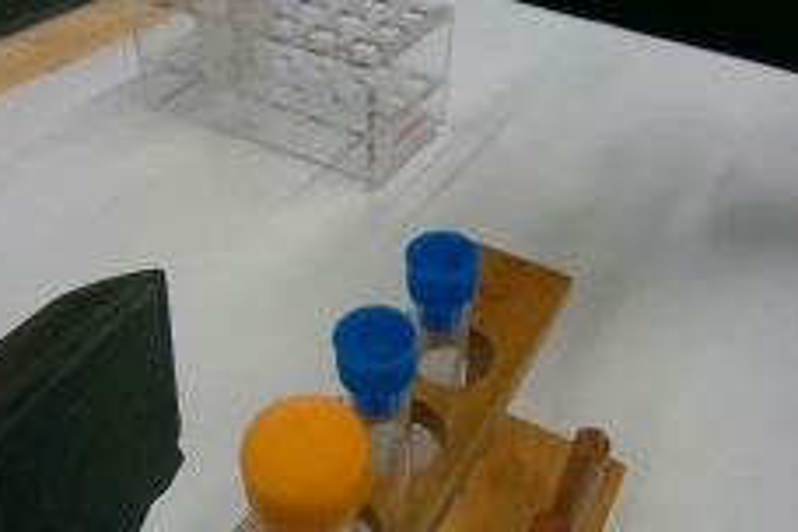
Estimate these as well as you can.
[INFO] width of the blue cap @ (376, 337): 1.5 cm
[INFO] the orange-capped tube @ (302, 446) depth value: 12.1 cm
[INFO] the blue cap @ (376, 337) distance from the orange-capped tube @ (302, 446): 3.2 cm
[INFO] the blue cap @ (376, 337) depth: 14.8 cm
